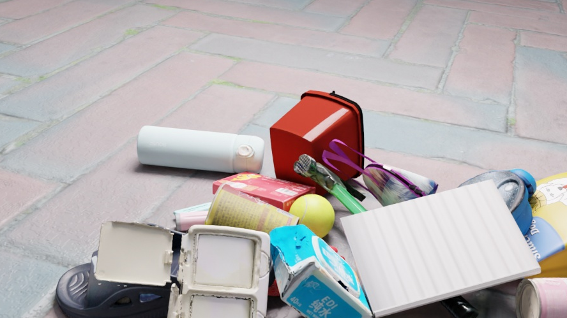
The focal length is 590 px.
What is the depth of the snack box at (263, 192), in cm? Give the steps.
Edges: (212, 189), (314, 192)
True size parallel to the image plane ≈ 15.7 cm
Size in the image = √((314 - 212)² + (192 - 189)²) = 102 px
Distance from the camera = focal length × true size / size in the image = 590 × 15.7 / 102 = 90.8 cm
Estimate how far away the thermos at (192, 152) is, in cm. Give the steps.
Edges: (136, 144), (263, 156)
True size parallel to the image plane ≈ 21.3 cm
Size in the image = √((263 - 136)² + (156 - 144)²) = 128 px
Distance from the camera = focal length × true size / size in the image = 590 × 21.3 / 128 = 98.2 cm
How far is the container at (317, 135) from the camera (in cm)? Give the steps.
Edges: (319, 91), (319, 194)
True size parallel to the image plane ≈ 17.0 cm
Size in the image = 194 - 91 = 103 px
Distance from the camera = focal length × true size / size in the image = 590 × 17.0 / 103 = 97.4 cm
